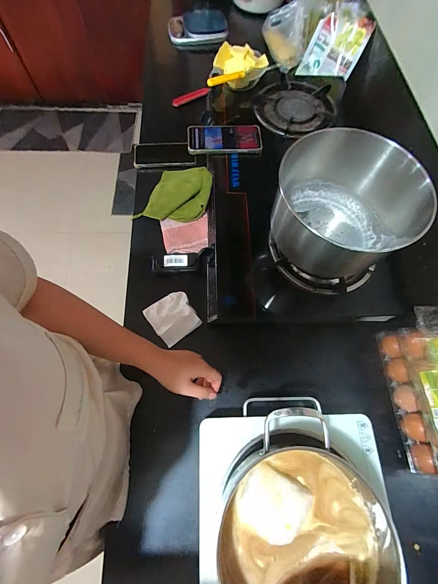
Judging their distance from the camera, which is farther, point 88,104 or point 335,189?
point 88,104

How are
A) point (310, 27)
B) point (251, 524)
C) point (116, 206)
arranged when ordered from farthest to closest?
point (116, 206)
point (310, 27)
point (251, 524)

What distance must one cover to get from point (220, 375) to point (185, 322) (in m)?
0.122

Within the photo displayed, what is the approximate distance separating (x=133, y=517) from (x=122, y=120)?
7.213ft

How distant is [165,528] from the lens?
1.464 ft

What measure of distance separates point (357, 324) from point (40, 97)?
2.374m

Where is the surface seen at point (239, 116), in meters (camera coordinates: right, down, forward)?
(0.056, -0.481, 0.755)

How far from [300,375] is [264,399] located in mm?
106

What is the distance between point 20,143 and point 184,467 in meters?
2.322

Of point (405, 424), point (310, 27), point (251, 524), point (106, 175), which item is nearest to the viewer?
point (251, 524)

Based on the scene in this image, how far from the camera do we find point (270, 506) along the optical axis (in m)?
0.363

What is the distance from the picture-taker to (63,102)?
1.860 m

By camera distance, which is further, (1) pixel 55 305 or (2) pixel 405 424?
(2) pixel 405 424

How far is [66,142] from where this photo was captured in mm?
1849

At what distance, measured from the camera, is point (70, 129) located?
6.169ft

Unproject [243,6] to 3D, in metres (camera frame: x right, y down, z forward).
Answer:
(0.092, -1.065, 1.016)

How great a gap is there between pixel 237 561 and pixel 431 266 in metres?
0.581

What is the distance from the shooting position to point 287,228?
1.621ft

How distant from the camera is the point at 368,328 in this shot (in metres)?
0.568

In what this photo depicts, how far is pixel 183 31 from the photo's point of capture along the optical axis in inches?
38.18

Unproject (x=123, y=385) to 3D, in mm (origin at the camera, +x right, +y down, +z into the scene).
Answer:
(-158, 155, 463)

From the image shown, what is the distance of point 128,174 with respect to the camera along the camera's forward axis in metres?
1.713

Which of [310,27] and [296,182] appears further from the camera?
[310,27]
